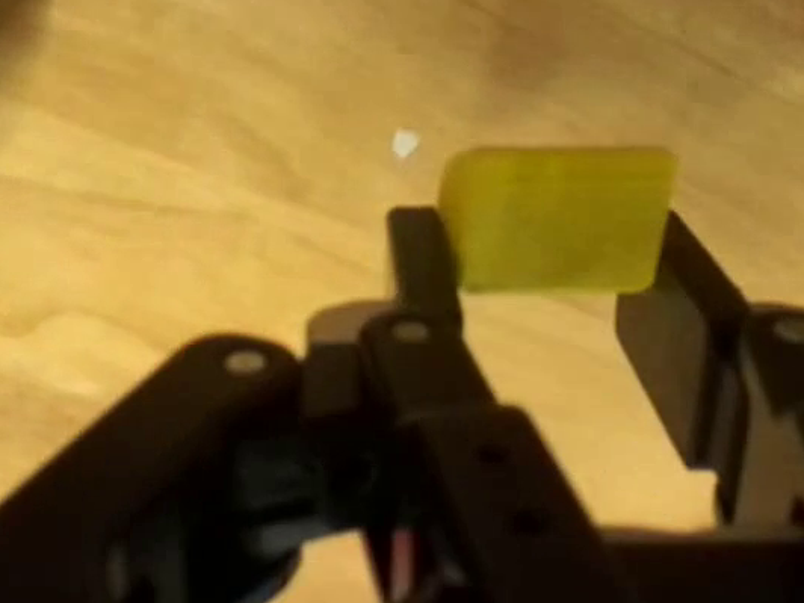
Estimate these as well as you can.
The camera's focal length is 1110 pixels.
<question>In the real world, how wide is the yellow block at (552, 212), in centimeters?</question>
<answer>2.0 centimeters</answer>
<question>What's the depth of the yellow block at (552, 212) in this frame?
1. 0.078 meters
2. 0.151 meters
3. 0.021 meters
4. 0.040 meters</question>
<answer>2</answer>
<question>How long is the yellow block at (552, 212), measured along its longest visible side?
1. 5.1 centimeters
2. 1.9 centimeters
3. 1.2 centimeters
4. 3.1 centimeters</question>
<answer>4</answer>
